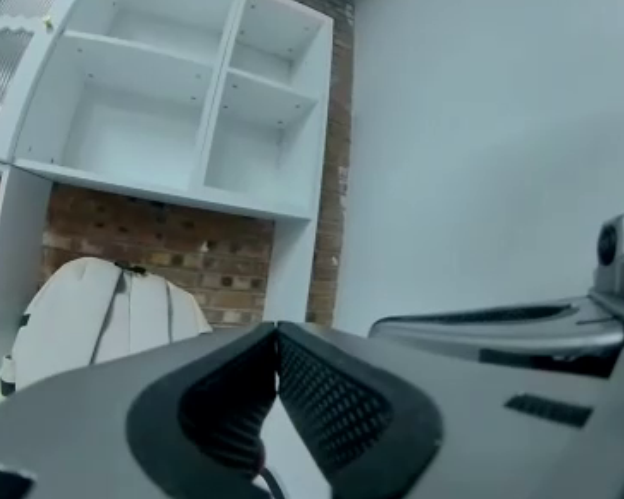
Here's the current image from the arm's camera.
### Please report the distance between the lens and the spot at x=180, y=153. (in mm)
673

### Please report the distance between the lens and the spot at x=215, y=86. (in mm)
485

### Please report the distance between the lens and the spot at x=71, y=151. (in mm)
512

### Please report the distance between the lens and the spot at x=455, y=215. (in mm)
657

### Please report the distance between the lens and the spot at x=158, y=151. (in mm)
640

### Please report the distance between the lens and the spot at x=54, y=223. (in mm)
555

